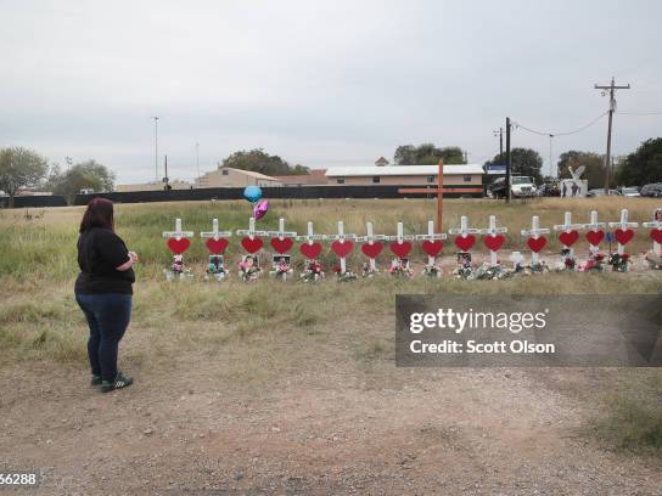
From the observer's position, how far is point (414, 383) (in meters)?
4.39

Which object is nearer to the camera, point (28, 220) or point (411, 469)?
point (411, 469)

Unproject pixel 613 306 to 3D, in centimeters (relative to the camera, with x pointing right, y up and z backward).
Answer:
(319, -67, -654)

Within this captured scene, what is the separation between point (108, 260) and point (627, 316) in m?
5.16

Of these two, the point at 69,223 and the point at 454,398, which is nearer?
the point at 454,398

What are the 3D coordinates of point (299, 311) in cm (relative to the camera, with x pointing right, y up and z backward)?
(-35, -73, -661)

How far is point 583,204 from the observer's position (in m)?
21.2

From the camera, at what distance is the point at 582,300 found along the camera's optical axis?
6.88m

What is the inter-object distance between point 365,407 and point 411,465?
0.84 m

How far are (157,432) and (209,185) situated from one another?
2538 inches

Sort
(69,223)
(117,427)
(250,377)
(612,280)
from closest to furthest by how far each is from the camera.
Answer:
(117,427) → (250,377) → (612,280) → (69,223)

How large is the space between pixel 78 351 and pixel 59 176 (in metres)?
57.8

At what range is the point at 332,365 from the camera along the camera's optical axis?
4875 millimetres

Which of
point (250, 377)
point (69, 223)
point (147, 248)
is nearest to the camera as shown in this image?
point (250, 377)

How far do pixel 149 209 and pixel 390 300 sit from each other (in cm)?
1751

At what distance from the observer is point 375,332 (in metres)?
5.87

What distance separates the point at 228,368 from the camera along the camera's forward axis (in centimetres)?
482

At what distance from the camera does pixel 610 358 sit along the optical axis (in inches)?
191

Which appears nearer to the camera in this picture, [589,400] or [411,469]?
[411,469]

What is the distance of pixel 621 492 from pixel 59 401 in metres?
3.69

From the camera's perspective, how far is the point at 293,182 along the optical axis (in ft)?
256

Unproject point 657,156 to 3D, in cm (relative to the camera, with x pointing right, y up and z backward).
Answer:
(3234, 909, -5748)

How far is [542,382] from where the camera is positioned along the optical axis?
14.3 ft
